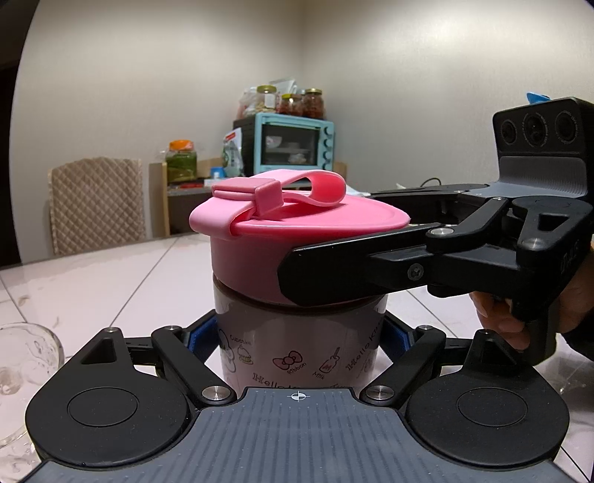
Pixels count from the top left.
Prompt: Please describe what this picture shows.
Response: A black gripper holds a container with a pink lid and cartoon prints above a pale tiled surface, while a second gripper held by a hand reaches in from the right.

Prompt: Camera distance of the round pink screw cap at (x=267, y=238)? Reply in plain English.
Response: It's about 8.3 cm away.

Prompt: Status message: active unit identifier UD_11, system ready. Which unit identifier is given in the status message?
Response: The status message gives the unit identifier UD_11.

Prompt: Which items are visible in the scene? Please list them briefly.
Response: Pink-lidded container, grippers, hand, clear glass dish, chair, toaster oven, jars.

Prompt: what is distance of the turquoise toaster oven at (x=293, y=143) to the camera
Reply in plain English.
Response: Close to 124.8 cm.

